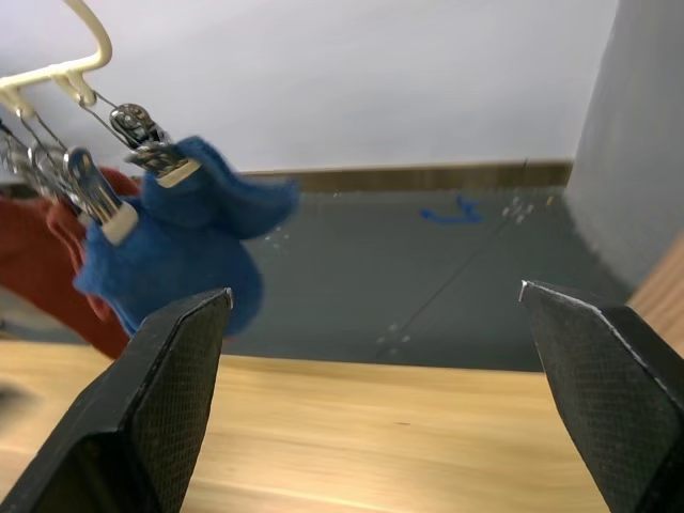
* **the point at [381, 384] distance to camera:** 311 mm
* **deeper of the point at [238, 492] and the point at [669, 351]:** The point at [238, 492]
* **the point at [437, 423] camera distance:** 287 mm
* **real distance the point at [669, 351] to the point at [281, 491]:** 286 mm
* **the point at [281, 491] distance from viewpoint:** 290 mm
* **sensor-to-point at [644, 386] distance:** 63 mm
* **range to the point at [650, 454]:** 62 mm
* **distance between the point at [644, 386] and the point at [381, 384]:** 260 mm
